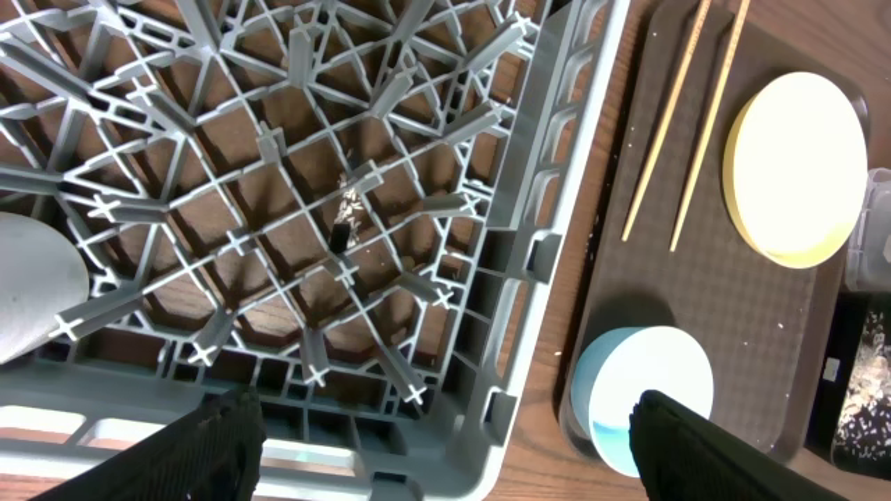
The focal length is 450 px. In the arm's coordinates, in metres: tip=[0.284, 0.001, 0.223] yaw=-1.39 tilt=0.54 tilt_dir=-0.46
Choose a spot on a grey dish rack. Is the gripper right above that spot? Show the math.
Grey dish rack: at (407, 443)
Going straight down, the gripper lands at: (333, 289)
Error right in the picture ~ 0.043 m
Error up in the picture ~ -0.095 m
Picture right, in the arm's axes = (cos(yaw), sin(yaw)) = (cos(-1.39), sin(-1.39)) = (0.180, -0.984)
Picture up, in the arm's axes = (-sin(yaw), cos(yaw)) = (0.984, 0.180)
Move = error right * picture right + error up * picture up = 0.043 * (0.180, -0.984) + (-0.095) * (0.984, 0.180) = (-0.086, -0.059) m
Goal = tip + move = (0.284, 0.001) + (-0.086, -0.059) = (0.198, -0.058) m
Distance to move = sqrt((-0.086)**2 + (-0.059)**2) = 0.104 m
Lined up (within 0.02 m)? 0.104 >= 0.02, so no
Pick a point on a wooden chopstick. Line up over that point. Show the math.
Wooden chopstick: at (682, 216)
Going straight down, the gripper lands at: (333, 289)
Error right in the picture ~ 0.304 m
Error up in the picture ~ 0.059 m
Picture right, in the arm's axes = (cos(yaw), sin(yaw)) = (cos(-1.39), sin(-1.39)) = (0.180, -0.984)
Picture up, in the arm's axes = (-sin(yaw), cos(yaw)) = (0.984, 0.180)
Move = error right * picture right + error up * picture up = 0.304 * (0.180, -0.984) + 0.059 * (0.984, 0.180) = (0.113, -0.289) m
Goal = tip + move = (0.284, 0.001) + (0.113, -0.289) = (0.397, -0.288) m
Distance to move = sqrt(0.113**2 + (-0.289)**2) = 0.310 m
Lined up before moving (within 0.02 m)? 0.310 >= 0.02, so no
